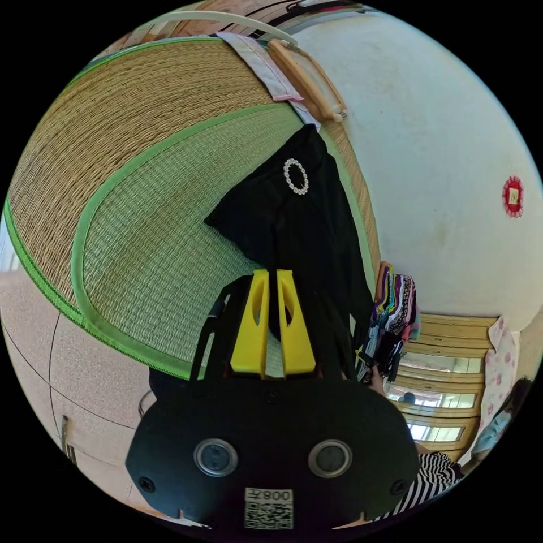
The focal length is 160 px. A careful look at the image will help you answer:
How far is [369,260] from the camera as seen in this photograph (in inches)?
36.34

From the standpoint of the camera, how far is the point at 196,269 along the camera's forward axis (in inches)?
7.51

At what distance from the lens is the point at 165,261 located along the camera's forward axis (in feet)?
0.530

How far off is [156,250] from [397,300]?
1.525 meters

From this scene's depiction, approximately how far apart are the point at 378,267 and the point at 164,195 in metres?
1.505

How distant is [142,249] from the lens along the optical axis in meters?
0.140

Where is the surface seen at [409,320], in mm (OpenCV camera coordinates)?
(1106, 355, 998)

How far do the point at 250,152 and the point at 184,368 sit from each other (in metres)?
0.362

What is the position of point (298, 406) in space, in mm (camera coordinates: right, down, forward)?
(8, 45, 44)

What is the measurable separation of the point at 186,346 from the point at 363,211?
3.264ft

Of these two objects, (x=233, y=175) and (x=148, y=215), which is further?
(x=233, y=175)

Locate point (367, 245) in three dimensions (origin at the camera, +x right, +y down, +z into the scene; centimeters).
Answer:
(56.3, -19.0, 86.2)

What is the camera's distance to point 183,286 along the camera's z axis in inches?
7.04

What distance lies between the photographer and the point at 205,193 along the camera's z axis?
0.622 ft

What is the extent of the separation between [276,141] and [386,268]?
4.793 ft

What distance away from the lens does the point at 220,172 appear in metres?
0.202

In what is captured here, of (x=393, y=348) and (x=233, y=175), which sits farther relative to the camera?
(x=393, y=348)

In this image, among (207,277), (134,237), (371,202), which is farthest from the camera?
(371,202)

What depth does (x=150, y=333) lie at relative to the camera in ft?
0.485

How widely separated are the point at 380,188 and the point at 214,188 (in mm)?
1092

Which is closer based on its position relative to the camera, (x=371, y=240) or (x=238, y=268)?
(x=238, y=268)

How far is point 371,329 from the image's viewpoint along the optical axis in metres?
1.085

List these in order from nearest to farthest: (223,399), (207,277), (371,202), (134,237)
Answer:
(223,399) → (134,237) → (207,277) → (371,202)
